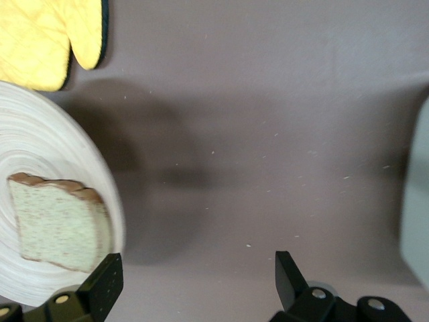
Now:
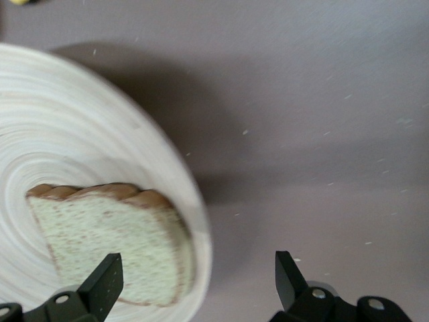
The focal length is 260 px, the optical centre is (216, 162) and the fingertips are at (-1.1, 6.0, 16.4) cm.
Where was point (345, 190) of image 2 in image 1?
[278, 196]
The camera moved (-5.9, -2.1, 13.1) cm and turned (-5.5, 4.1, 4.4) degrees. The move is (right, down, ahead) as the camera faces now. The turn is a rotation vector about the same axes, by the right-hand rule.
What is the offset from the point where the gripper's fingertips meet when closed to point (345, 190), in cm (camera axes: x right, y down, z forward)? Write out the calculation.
Match in image 1: (278, 196)
Lens distortion: small
Without the rotation = (278, 196) rotated by (5.5, -4.1, -4.4) degrees = (260, 167)
Shift in x = 260 - 345 = -85 px
Pixels from centre = 260 - 216 = 44 px
Depth = (focal length * move right - pixels from centre * move ahead) / shift = (260 * (-5.9) - 44 * 13.1) / (-85) = (-1534 - 576.4) / (-85) = -2110.4 / (-85) = 24.8 cm
Right of the camera ~ 12.4 cm
Down from the camera ~ 2.8 cm
From the fingertips = (right, down, depth) - fingertips = (12.4, 2.8, 24.8) - (-1.1, 6.0, 16.4) = (13.5, -3.2, 8.4) cm
If I closed now, would that point be between the fingertips? no
